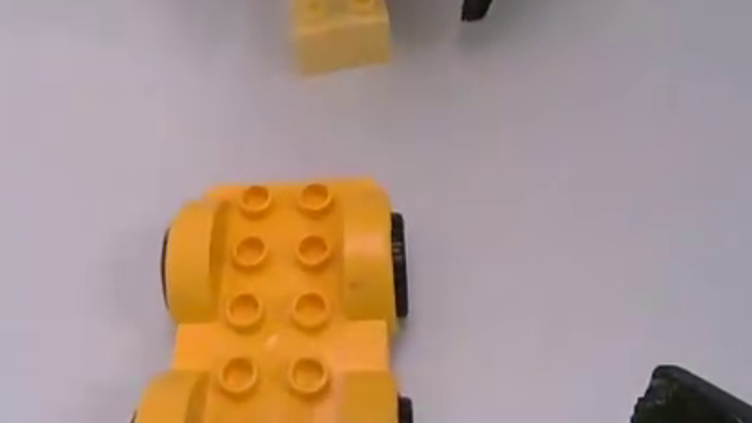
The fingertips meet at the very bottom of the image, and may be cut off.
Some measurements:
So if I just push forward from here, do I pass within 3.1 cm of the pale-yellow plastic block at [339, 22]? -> Yes.
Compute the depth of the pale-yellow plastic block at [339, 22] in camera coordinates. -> 23.3 cm.
